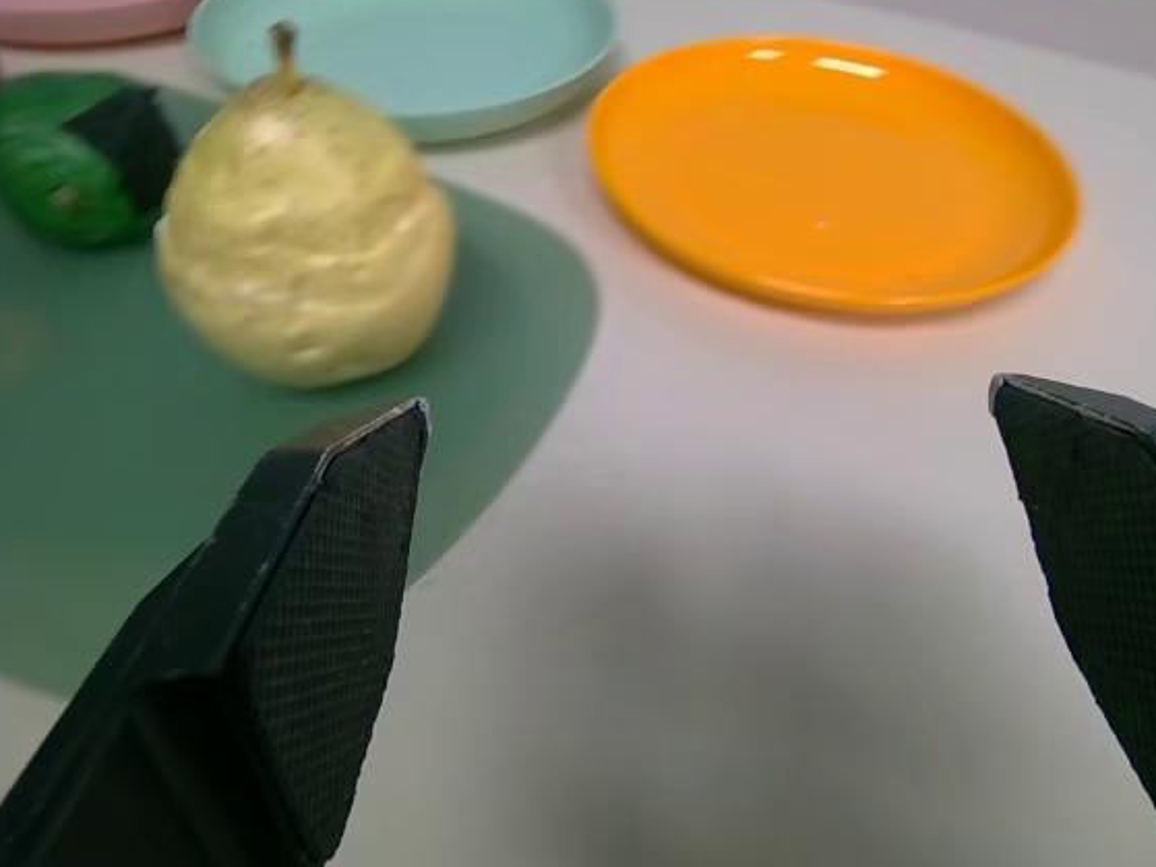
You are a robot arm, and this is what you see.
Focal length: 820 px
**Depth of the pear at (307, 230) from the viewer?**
I'd say 19.0 centimeters.

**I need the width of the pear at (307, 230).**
I'd say 7.3 centimeters.

